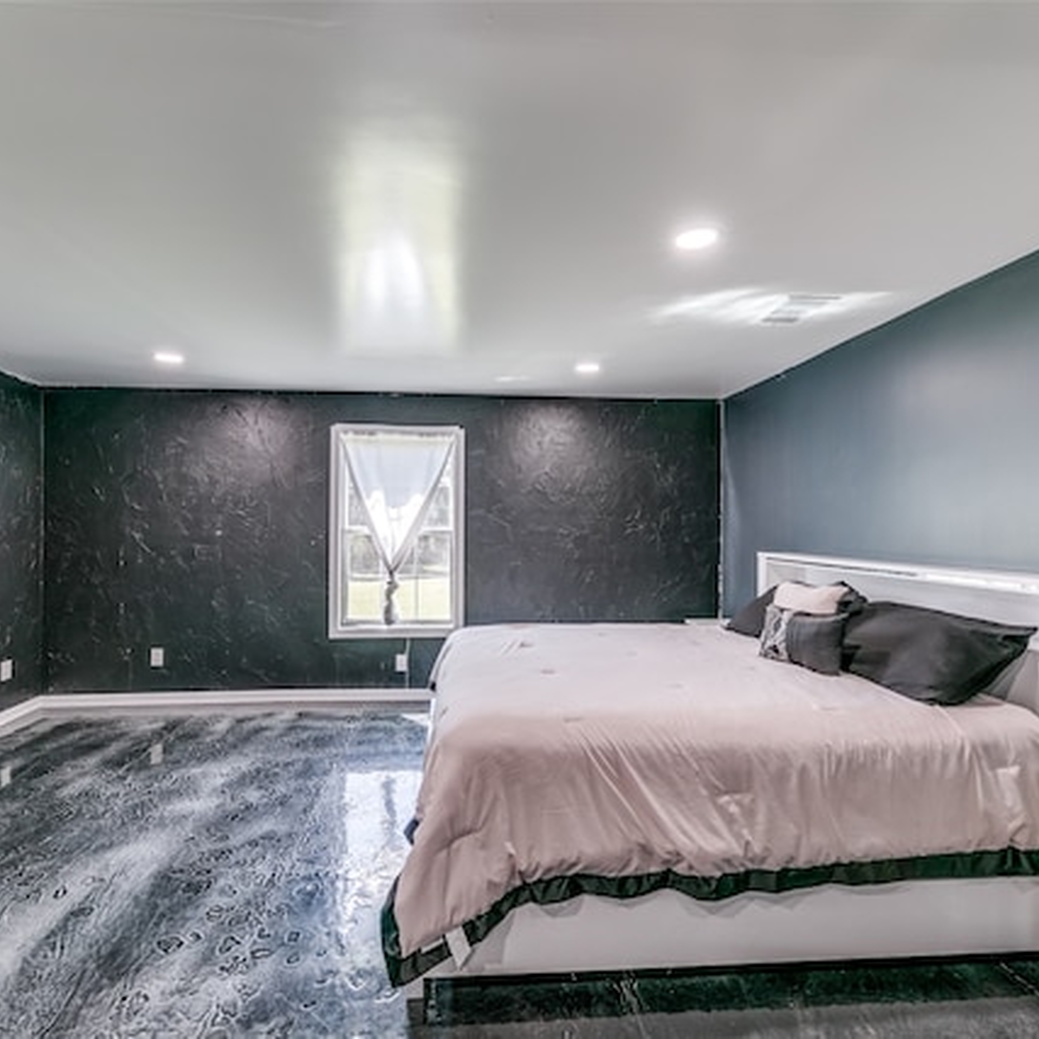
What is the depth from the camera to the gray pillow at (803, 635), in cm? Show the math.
Edge pixels: (759, 637), (842, 648)
Physical size across the view ≈ 35.7 cm
Size in the image = √((842 − 759)² + (648 − 637)²) = 84 px
Focal length ≈ 670 px
Depth = focal length × physical size ÷ size in the image = 670 × 35.7 ÷ 84 = 284.8 cm
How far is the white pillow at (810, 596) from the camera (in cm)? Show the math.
Edge pixels: (773, 594), (845, 598)
Physical size across the view ≈ 33.8 cm
Size in the image = √((845 − 773)² + (598 − 594)²) = 72 px
Depth = focal length × physical size ÷ size in the image = 670 × 33.8 ÷ 72 = 314.5 cm
